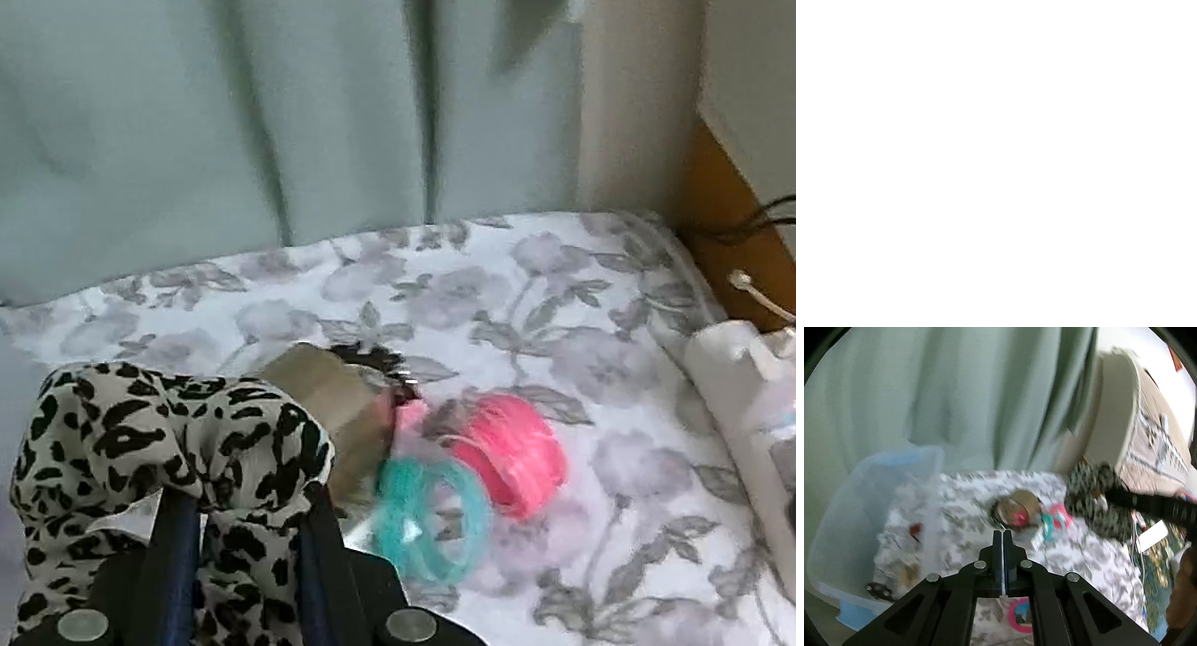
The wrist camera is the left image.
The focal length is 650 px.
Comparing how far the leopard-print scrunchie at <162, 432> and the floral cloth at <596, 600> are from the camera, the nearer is the leopard-print scrunchie.
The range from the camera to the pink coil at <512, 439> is 312 millimetres.
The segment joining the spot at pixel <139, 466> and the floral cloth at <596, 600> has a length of 272 millimetres.
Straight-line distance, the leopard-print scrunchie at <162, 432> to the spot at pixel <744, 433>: 333 millimetres.
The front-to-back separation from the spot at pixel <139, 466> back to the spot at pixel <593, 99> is 356 millimetres.
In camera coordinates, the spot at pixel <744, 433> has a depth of 330 millimetres.
